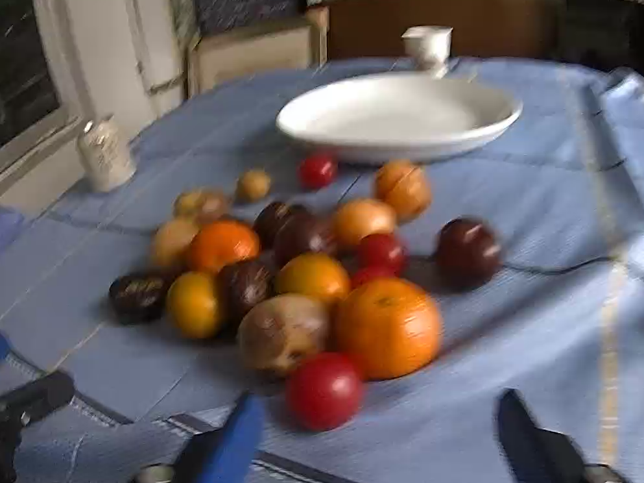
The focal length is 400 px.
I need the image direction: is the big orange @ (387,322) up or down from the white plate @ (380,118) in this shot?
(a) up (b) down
(b)
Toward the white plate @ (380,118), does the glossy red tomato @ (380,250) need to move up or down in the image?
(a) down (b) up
(b)
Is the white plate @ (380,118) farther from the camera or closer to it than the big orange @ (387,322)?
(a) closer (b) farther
(b)
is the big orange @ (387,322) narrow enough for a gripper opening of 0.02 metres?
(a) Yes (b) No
(b)
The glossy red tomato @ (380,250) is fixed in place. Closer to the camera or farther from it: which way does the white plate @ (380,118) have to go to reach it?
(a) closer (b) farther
(a)
